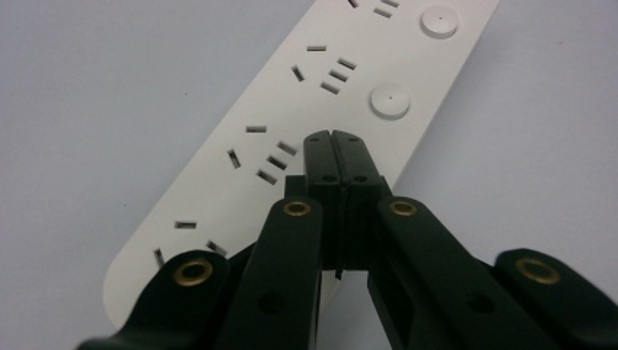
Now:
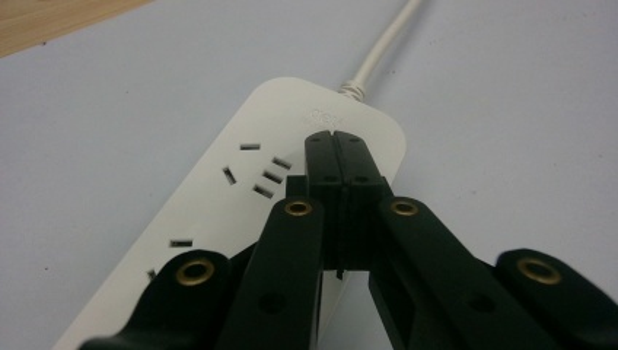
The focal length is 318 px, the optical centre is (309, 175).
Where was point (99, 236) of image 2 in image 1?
[225, 72]
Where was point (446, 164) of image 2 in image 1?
[533, 21]
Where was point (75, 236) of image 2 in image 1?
[204, 72]
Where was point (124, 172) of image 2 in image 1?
[239, 25]
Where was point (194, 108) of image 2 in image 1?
out of view
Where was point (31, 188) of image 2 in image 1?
[162, 37]
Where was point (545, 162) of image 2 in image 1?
out of view
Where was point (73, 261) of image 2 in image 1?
[206, 90]
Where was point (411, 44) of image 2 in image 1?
out of view
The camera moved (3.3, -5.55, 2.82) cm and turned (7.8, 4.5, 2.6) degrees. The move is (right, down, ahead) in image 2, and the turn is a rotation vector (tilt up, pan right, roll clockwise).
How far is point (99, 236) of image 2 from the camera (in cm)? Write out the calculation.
Match in image 1: (225, 72)
Lens distortion: small
Corrected for the turn = (225, 72) rotated by (-7.8, -4.5, -2.6) degrees = (197, 121)
Shift in y = 121 - 236 = -115 px
Pixels from centre = 121 - 175 = -54 px
Depth = (focal length * move down - pixels from centre * move ahead) / shift = (318 * (-5.55) - (-54) * 2.82) / (-115) = (-1764.9 - (-152.28)) / (-115) = -1612.62 / (-115) = 14.0 cm
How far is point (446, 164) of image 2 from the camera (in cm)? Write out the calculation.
Match in image 1: (533, 21)
Lens distortion: small
Corrected for the turn = (533, 21) rotated by (-7.8, -4.5, -2.6) degrees = (481, 69)
Shift in y = 69 - 164 = -95 px
Pixels from centre = 69 - 175 = -106 px
Depth = (focal length * move down - pixels from centre * move ahead) / shift = (318 * (-5.55) - (-106) * 2.82) / (-95) = (-1764.9 - (-298.92)) / (-95) = -1465.98 / (-95) = 15.4 cm
